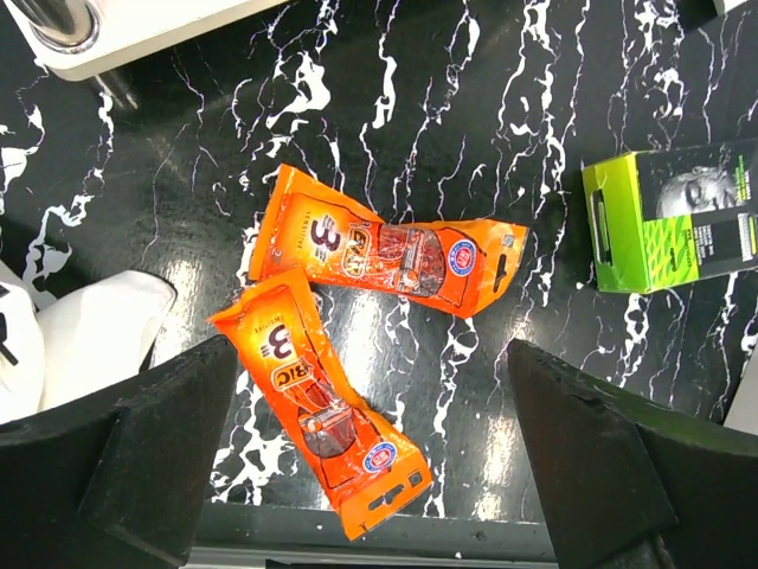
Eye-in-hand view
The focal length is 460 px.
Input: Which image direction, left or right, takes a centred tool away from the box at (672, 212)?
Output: Left
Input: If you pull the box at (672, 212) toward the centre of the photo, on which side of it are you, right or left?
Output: Left
